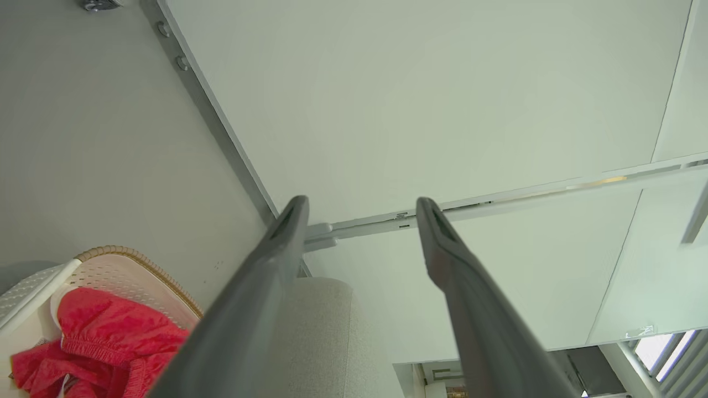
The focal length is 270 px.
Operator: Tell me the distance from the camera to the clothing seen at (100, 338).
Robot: About 0.348 m.
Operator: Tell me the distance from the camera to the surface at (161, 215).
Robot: About 0.578 m.
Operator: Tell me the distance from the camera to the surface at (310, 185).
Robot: About 0.851 m.
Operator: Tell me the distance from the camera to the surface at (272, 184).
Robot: About 0.859 m.
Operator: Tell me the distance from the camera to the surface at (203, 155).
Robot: About 0.740 m.
